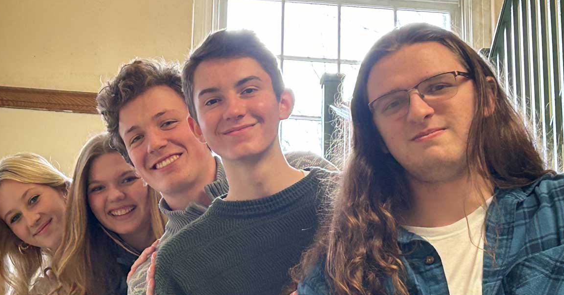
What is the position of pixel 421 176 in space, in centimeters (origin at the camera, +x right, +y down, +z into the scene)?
(24, 5, 152)

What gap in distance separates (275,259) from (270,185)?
0.48 feet

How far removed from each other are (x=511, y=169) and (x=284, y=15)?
3.77m

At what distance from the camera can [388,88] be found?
1.53m

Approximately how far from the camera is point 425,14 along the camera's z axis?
17.4ft

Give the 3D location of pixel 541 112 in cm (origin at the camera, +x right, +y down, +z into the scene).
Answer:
(85, -11, 286)

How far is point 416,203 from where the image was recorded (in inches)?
61.1

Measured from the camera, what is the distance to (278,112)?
1762mm

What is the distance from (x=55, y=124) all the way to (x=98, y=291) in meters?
2.48

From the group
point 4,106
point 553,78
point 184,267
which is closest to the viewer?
point 184,267

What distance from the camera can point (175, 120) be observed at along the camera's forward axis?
1.97 m

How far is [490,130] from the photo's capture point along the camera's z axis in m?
1.53

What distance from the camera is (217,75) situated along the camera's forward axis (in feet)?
5.69

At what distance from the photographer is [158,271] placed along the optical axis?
172cm

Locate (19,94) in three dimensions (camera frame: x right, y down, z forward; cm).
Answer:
(-138, -28, 453)

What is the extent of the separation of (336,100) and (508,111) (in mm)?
2123

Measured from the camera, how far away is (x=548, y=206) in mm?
1434

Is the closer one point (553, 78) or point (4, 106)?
point (553, 78)

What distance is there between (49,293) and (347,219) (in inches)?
44.7

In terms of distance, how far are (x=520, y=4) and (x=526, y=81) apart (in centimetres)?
30

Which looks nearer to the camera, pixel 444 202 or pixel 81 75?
pixel 444 202

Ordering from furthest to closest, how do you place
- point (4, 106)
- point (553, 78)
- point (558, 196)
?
point (4, 106) → point (553, 78) → point (558, 196)

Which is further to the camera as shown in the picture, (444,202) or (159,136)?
(159,136)
